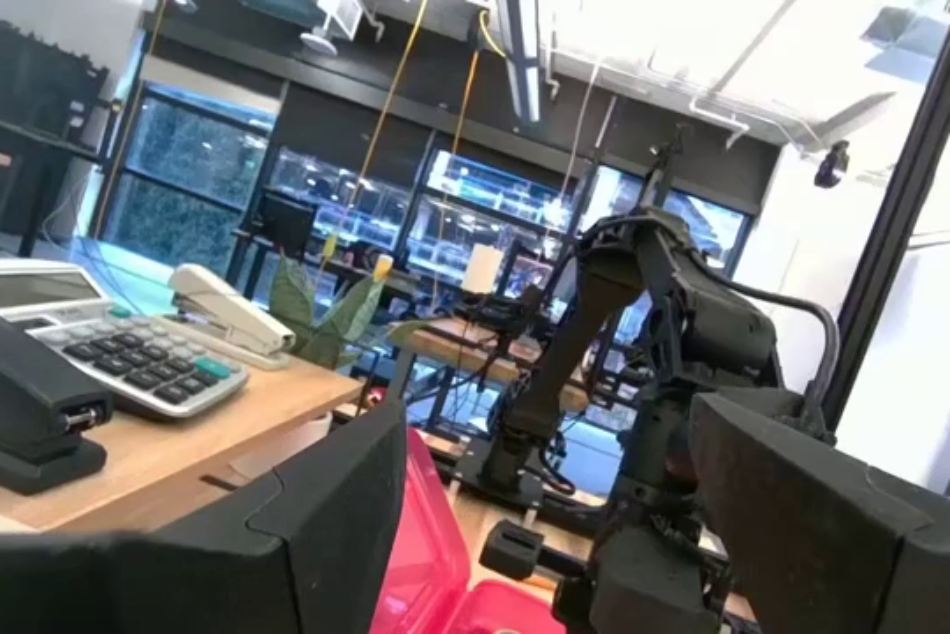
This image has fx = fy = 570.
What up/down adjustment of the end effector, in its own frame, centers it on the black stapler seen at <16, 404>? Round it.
You'd move 5 centimetres down.

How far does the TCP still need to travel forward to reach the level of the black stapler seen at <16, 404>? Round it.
10 centimetres ahead.

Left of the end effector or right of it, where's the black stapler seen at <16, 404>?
Should be left.

